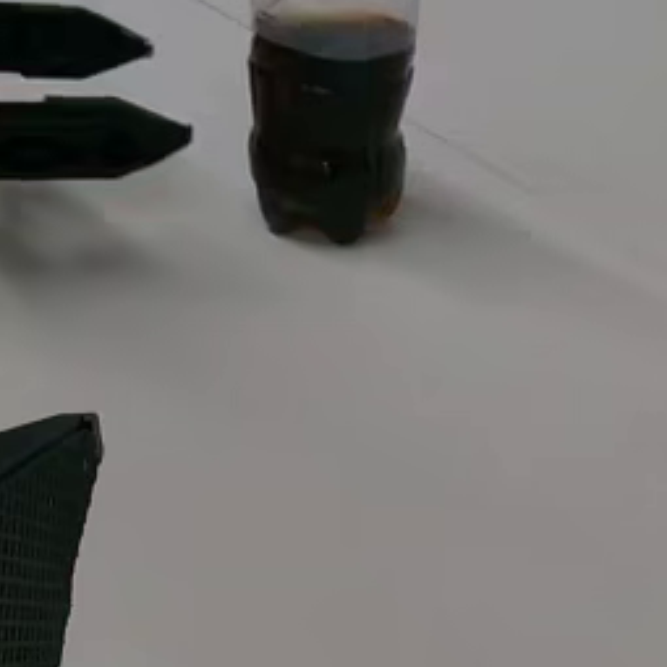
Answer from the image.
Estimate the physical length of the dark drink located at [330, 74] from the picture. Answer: close to 3.2 inches
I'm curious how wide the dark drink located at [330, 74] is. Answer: Probably around 2.1 inches.
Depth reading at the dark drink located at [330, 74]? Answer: 14.0 inches or so.
